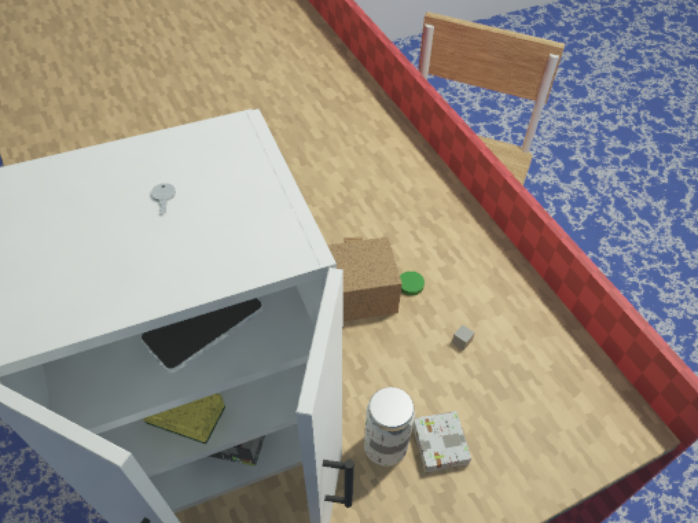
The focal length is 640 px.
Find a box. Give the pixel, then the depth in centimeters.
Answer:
(367,277), 113.5 centimeters

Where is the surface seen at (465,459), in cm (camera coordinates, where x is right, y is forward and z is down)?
(18.6, 99.2, 31.6)

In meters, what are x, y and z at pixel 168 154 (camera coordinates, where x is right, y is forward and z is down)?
(-0.204, 0.742, -0.120)

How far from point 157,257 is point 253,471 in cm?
48.0

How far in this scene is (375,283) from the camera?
44.40 inches

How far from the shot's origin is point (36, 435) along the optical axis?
588mm

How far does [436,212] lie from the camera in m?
1.366

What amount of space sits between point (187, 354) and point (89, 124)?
3.202 ft

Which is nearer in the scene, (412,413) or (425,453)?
(412,413)

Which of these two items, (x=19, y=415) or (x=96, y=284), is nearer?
(x=19, y=415)

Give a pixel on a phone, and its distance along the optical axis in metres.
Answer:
(197, 334), 0.767 metres

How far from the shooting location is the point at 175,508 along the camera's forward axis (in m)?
0.951

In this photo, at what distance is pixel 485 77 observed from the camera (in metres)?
2.030

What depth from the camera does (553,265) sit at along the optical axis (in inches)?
47.68

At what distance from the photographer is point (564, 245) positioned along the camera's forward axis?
1159mm

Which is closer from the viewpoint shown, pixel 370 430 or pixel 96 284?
pixel 96 284

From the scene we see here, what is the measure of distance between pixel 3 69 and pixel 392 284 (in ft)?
3.891

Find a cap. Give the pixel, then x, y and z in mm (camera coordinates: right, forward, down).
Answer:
[411, 283], at (122, 1229, 43)

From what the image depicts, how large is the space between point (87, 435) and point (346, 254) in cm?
69.4

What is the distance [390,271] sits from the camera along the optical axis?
1.146m
